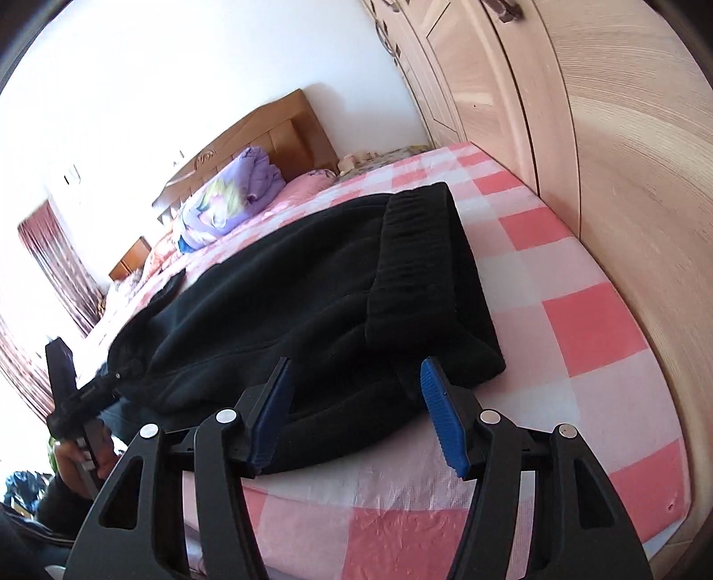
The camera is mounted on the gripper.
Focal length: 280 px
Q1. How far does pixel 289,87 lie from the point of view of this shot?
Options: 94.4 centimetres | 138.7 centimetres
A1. 138.7 centimetres

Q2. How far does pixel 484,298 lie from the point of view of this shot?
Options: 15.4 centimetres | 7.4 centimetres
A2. 15.4 centimetres

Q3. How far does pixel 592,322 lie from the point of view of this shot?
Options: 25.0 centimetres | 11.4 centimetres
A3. 11.4 centimetres

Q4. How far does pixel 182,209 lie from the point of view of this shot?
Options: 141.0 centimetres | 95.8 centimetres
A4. 141.0 centimetres

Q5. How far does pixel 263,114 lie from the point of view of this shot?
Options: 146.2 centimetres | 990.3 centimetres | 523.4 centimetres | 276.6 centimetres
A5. 146.2 centimetres

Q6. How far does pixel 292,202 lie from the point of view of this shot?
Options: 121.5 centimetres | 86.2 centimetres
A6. 121.5 centimetres

